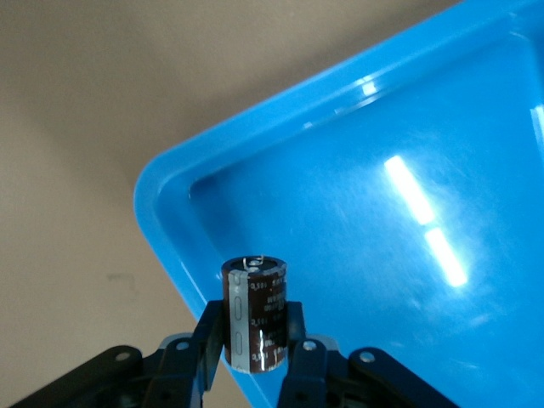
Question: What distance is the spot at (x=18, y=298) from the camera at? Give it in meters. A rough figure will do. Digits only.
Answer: 0.25

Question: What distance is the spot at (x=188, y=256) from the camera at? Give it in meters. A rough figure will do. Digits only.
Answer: 0.21

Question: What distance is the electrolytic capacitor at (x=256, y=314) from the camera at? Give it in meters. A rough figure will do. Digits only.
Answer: 0.14

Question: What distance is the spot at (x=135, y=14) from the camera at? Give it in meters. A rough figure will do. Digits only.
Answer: 0.18

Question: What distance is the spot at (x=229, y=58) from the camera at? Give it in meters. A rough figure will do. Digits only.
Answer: 0.19

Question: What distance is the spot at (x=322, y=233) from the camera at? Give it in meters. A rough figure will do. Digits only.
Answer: 0.21

